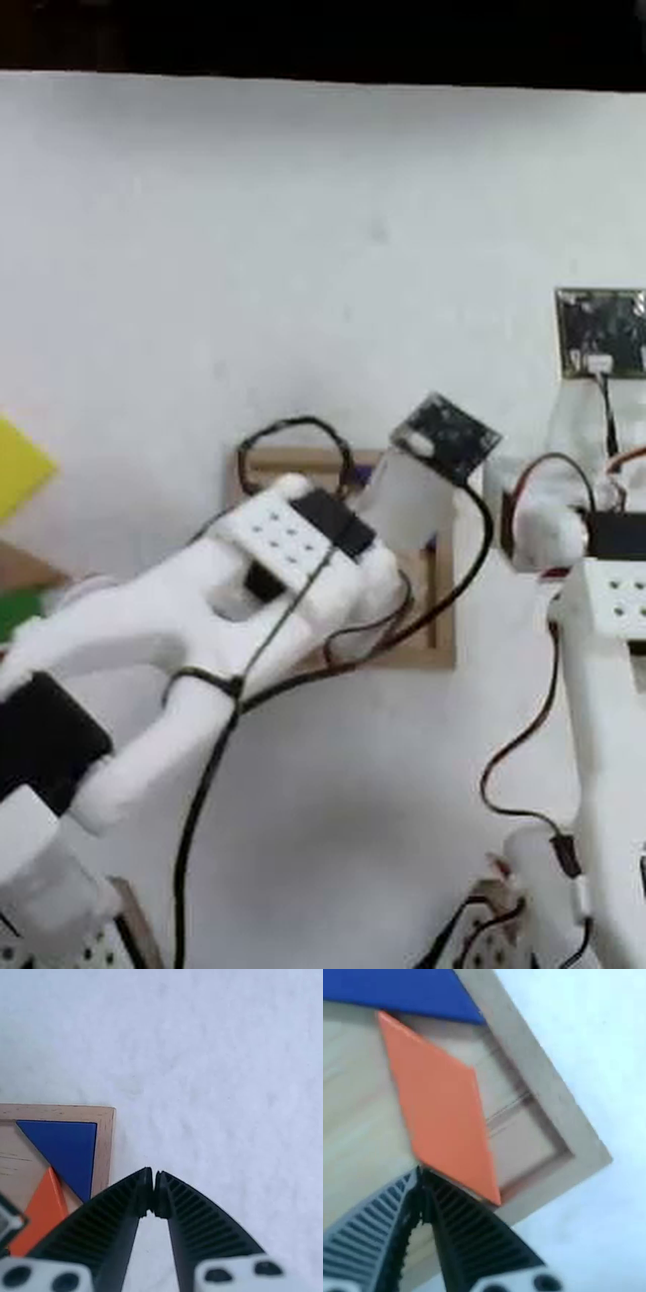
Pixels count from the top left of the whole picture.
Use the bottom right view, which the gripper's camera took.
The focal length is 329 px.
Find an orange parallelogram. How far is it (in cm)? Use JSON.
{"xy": [443, 1125], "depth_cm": 10.9}
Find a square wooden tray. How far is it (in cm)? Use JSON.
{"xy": [543, 1081], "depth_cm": 10.3}
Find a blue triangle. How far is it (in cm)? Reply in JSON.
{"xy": [370, 978], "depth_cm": 9.3}
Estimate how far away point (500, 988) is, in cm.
9.4
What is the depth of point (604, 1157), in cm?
11.0
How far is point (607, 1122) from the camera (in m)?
0.111
